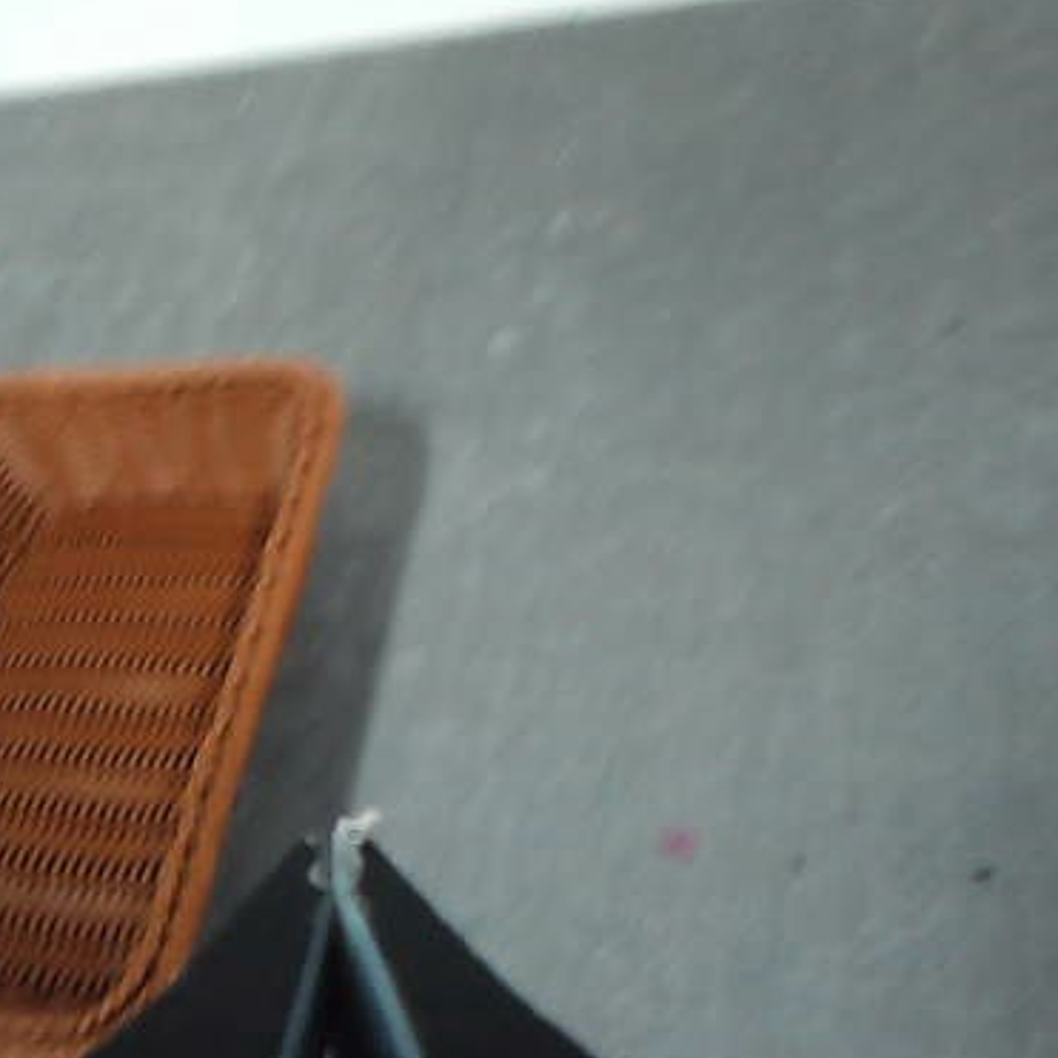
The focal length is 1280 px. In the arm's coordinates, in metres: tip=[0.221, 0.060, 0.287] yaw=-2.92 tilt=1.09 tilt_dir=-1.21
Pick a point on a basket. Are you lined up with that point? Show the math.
Basket: at (67, 708)
Going straight down, the gripper lands: below the picture
Offset right in the picture ≈ -0.180 m
Offset up in the picture ≈ 0.231 m
Picture right, in the arm's axes = (cos(yaw), sin(yaw)) = (cos(-2.92), sin(-2.92)) = (-0.976, -0.220)
Picture up, in the arm's axes = (-sin(yaw), cos(yaw)) = (0.220, -0.976)
Move = offset right · picture right + offset up · picture up = -0.180 · (-0.976, -0.220) + 0.231 · (0.220, -0.976) = (0.227, -0.186) m
Target = tip + move = (0.221, 0.060) + (0.227, -0.186) = (0.448, -0.126) m
Length of the move = √(0.227² + (-0.186)²) = 0.293 m
Lined up (within 0.02 m)? 0.293 ≥ 0.02, so no
